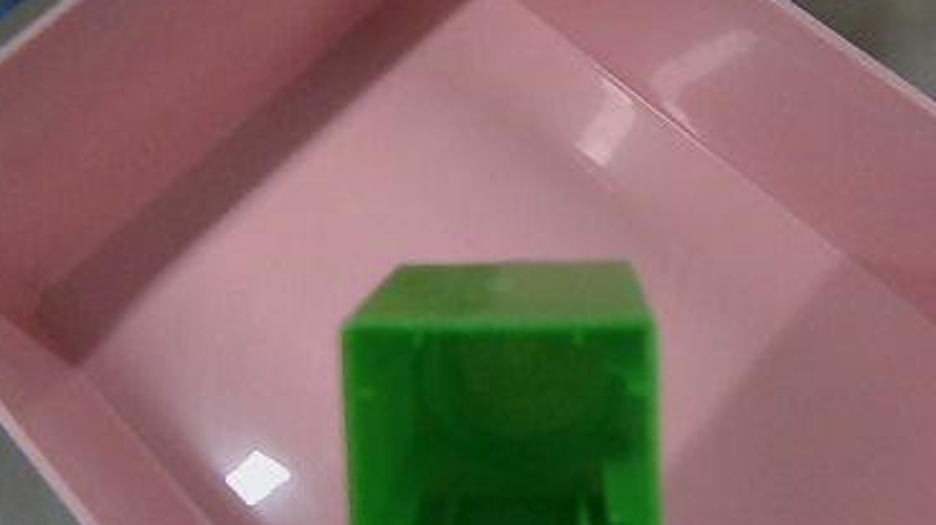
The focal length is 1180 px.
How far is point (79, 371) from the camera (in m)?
0.426
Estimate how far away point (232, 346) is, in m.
0.426
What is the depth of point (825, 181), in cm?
39.6
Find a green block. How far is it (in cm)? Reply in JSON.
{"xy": [498, 381], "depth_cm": 16.5}
